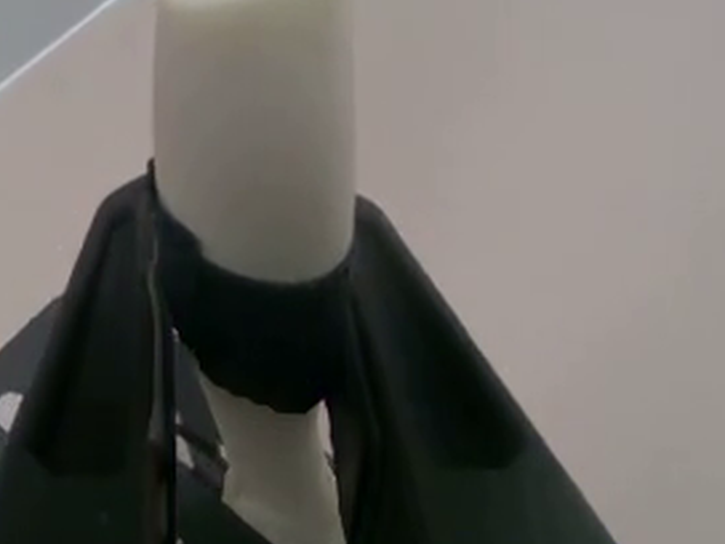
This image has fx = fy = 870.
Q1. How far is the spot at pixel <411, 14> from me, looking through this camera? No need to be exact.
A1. 0.60 m

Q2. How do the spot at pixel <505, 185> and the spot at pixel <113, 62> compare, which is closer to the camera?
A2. the spot at pixel <505, 185>

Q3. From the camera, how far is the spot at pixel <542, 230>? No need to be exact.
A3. 0.48 m

